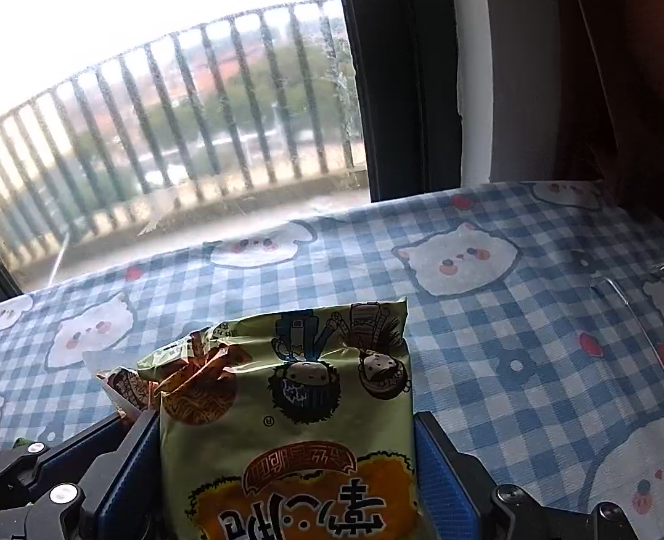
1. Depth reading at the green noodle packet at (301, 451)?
0.096 m.
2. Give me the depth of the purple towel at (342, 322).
I can't answer that: there isn't a purple towel in the photo.
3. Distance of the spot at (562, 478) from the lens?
0.158 m.
